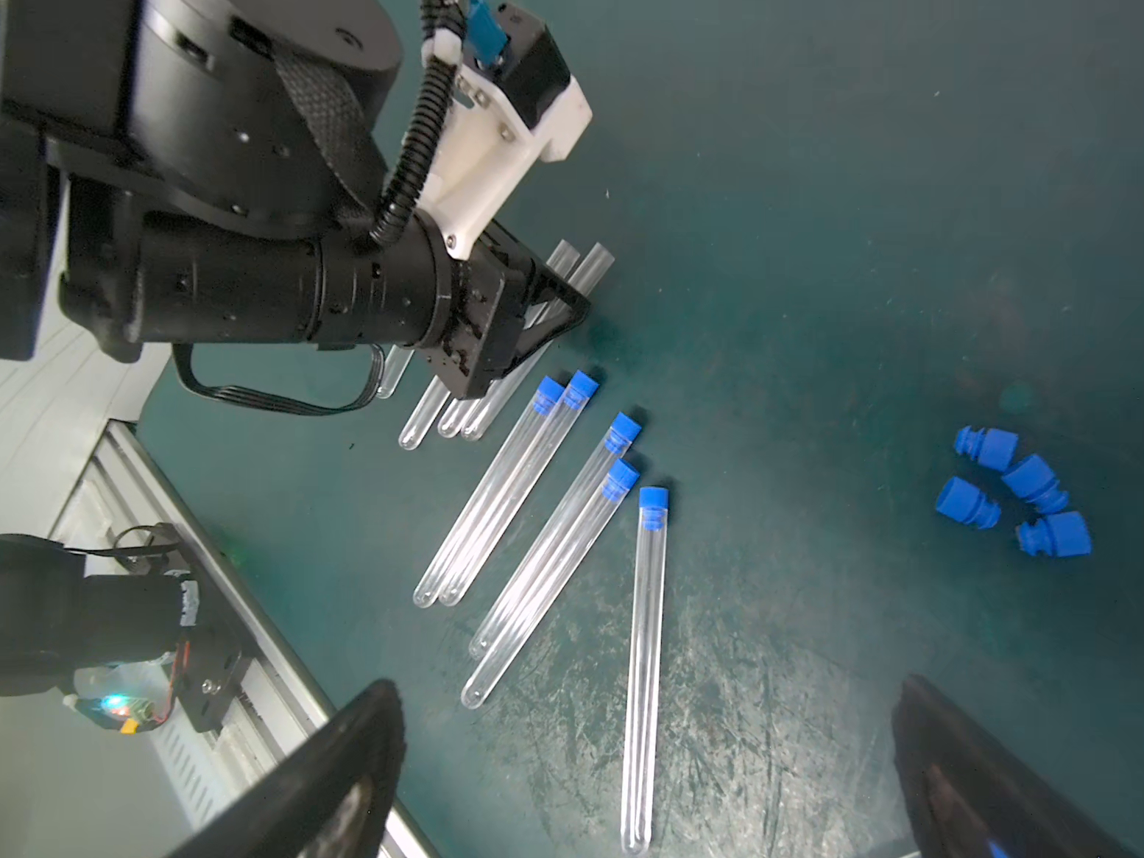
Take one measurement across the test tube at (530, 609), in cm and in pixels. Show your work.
Actual size ≈ 16.5 cm
Edge pixels: (465, 706), (629, 465)
Size in the image = √((629 - 465)² + (706 - 465)²) = 292 px
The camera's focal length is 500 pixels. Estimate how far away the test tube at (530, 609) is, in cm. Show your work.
Depth = focal length · actual size / size in the image = 500 · 16.5 / 292 = 28.3 cm
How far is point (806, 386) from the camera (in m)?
0.26
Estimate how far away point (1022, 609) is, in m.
0.20
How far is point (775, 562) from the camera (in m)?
0.24
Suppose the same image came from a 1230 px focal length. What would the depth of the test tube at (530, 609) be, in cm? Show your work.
Depth = focal length · actual size / size in the image = 1230 · 16.5 / 292 = 69.5 cm
